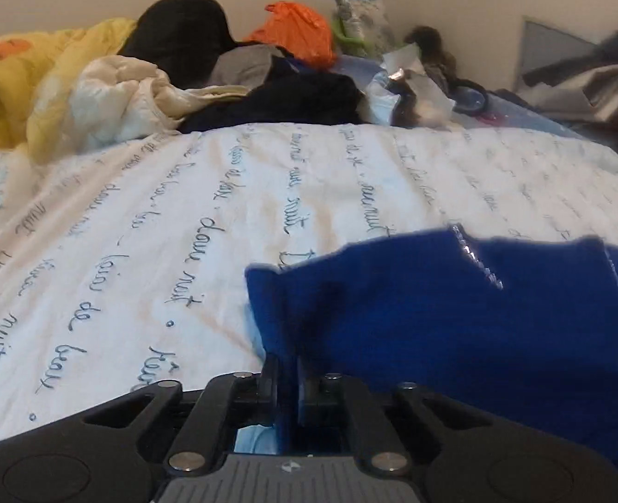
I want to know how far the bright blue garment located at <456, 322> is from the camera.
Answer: Roughly 17.0 cm.
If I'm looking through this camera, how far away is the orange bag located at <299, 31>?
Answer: Roughly 109.9 cm.
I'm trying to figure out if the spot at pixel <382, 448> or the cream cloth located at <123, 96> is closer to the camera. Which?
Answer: The spot at pixel <382, 448>.
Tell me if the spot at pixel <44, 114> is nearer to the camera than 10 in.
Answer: No.
